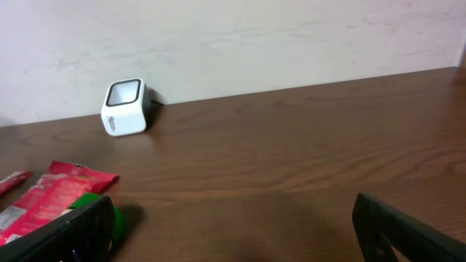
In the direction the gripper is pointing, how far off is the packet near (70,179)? About 8.3 inches
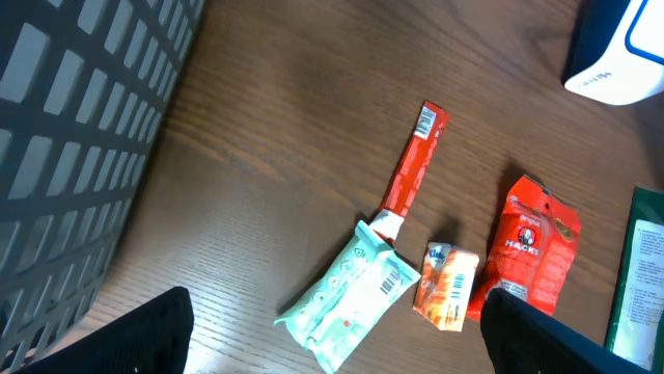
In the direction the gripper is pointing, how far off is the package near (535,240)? About 8.1 inches
